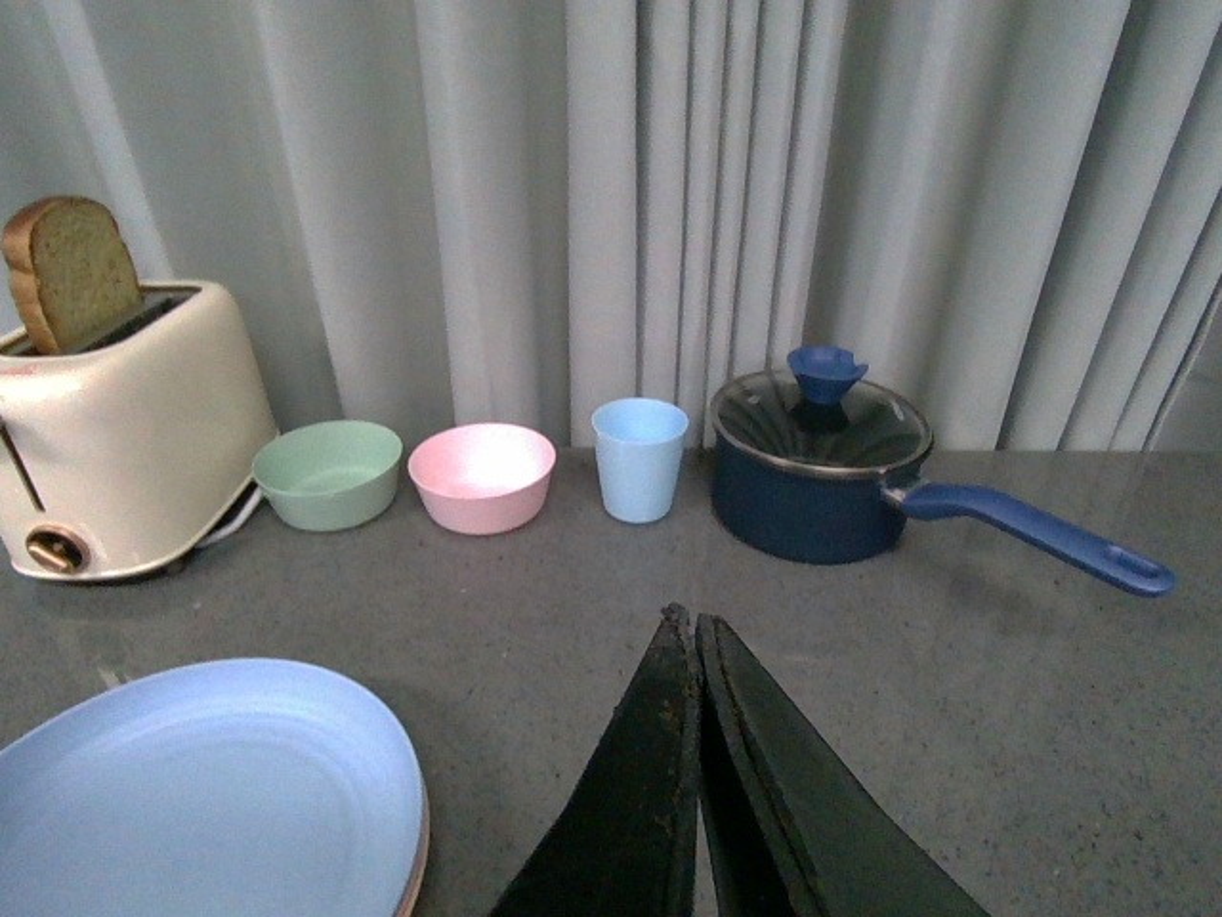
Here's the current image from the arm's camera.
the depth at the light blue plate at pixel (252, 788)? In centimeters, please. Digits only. 38.6
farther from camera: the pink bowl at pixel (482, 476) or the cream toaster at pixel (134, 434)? pink bowl
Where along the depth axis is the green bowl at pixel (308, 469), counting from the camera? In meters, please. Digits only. 0.647
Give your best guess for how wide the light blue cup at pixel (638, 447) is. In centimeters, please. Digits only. 6.5
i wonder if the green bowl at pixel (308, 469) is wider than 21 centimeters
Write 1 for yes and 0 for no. 0
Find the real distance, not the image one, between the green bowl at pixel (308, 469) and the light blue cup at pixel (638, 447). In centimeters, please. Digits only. 29.1
